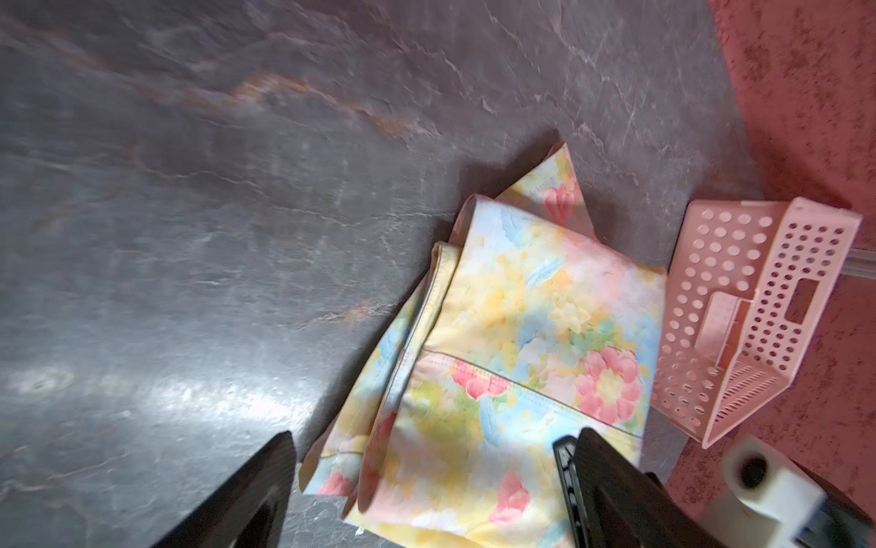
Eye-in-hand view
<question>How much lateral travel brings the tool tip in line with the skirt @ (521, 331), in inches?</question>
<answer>About 2 in to the right, I think.</answer>
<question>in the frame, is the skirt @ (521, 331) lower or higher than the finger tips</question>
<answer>The skirt @ (521, 331) is higher in the frame.</answer>
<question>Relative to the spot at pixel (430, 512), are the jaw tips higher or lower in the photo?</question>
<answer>In the photo, the jaw tips appear higher than the spot at pixel (430, 512).</answer>
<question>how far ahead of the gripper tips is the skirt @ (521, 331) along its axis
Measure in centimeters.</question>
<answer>Around 10 cm forward.</answer>
